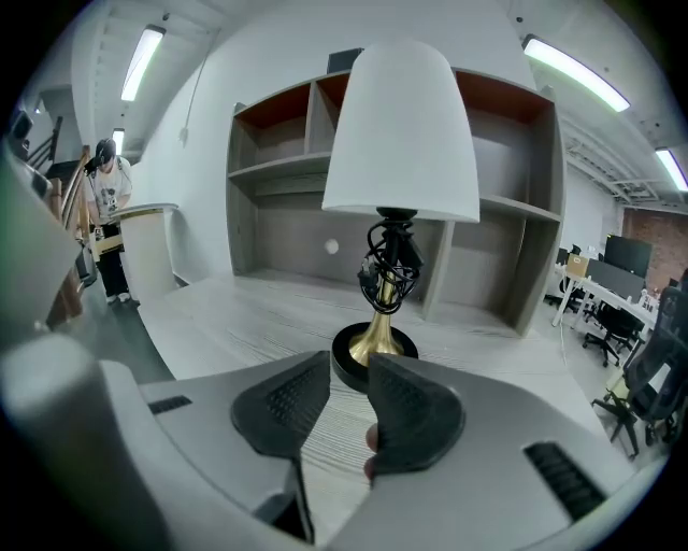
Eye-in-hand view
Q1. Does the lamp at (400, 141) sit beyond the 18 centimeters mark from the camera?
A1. No.

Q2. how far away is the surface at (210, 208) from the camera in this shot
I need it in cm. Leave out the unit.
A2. 70.8

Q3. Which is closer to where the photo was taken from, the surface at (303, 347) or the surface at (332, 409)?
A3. surface at (332, 409)

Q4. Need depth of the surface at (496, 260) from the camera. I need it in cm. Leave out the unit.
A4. 34.5

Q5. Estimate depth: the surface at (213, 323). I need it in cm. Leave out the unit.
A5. 26.7

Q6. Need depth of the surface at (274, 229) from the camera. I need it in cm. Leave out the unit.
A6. 55.1

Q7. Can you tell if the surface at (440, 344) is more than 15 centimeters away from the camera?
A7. Yes.

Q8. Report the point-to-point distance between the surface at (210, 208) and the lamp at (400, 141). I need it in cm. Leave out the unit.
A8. 104.6

